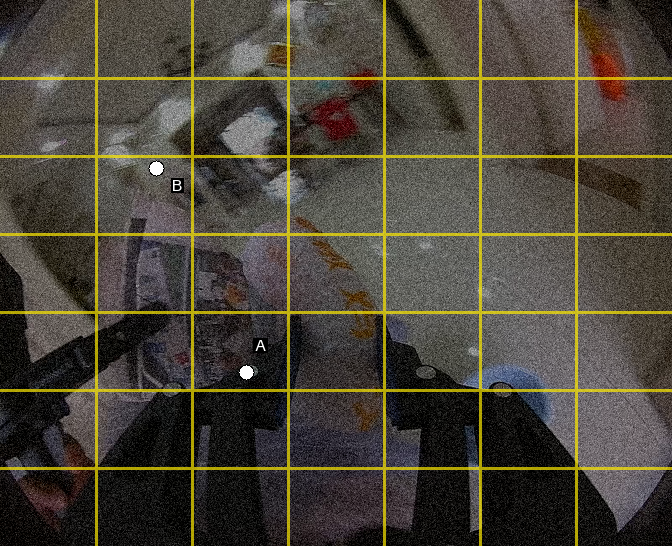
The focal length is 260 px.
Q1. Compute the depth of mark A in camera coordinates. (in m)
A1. approximately 0.08m

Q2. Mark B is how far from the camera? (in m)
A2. approximately 3.50m

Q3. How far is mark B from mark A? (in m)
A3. approximately 4.90m

